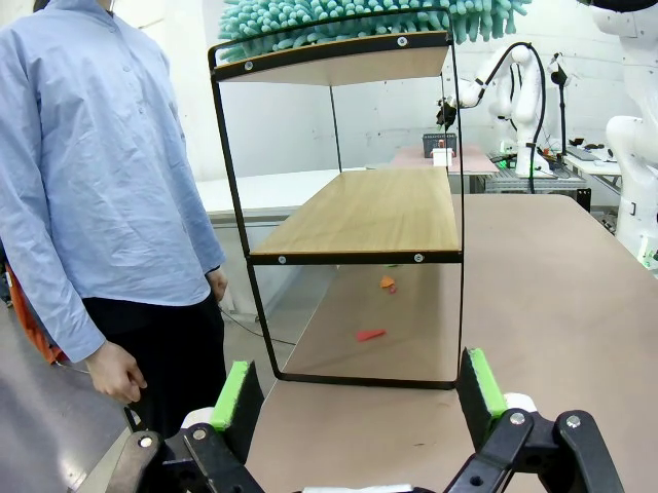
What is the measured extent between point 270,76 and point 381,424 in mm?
356

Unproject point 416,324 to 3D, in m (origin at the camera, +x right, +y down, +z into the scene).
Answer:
(0.110, 0.080, 0.495)

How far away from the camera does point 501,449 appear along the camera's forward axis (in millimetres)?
80

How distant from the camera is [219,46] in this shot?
281 millimetres

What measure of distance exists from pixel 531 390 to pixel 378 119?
10.588 feet

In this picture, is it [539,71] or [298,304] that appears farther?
[298,304]

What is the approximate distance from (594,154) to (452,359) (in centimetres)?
234.3

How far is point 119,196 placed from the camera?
47.0 centimetres

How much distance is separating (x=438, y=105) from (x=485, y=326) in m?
3.08

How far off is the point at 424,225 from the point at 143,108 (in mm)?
481

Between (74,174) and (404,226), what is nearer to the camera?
(404,226)

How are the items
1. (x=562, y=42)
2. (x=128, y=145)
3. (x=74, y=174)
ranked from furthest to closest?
(x=562, y=42) → (x=128, y=145) → (x=74, y=174)

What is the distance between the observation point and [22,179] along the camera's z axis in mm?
346

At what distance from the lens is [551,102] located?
218.3 centimetres

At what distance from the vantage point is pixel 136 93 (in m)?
0.50

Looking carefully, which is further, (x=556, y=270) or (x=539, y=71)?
(x=539, y=71)

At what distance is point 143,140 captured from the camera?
50.4cm

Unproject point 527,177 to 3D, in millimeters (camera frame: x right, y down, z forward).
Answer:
(991, -459, 1715)

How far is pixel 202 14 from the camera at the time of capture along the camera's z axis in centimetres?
151.6

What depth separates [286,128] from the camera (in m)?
2.58

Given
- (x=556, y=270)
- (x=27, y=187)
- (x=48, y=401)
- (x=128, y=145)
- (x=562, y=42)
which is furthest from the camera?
(x=562, y=42)

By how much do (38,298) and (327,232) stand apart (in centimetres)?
39.2

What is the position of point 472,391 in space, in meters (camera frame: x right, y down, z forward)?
(0.048, 0.044, 0.120)
